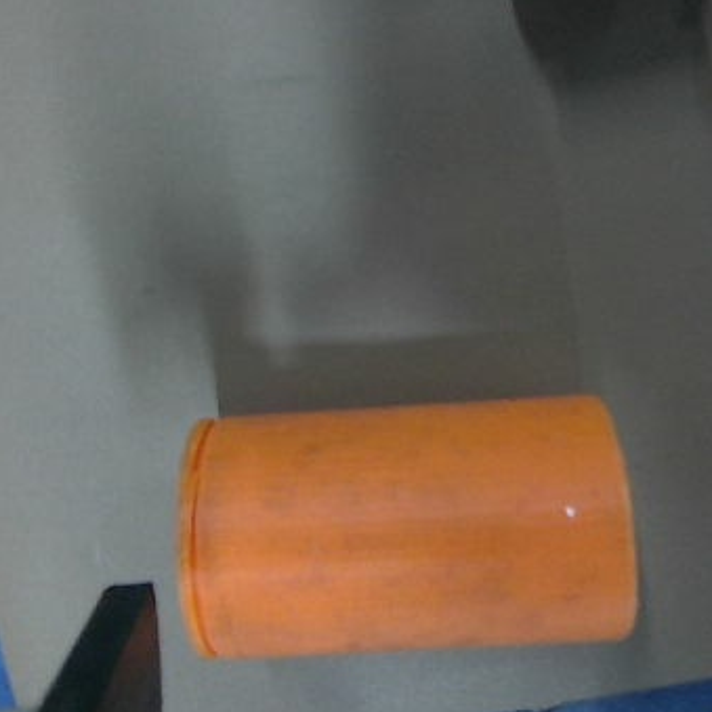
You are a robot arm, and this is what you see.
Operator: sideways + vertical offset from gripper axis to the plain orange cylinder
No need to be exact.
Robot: left: 6 mm and up: 4 mm
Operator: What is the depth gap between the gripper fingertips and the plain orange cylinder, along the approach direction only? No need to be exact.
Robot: 9 mm
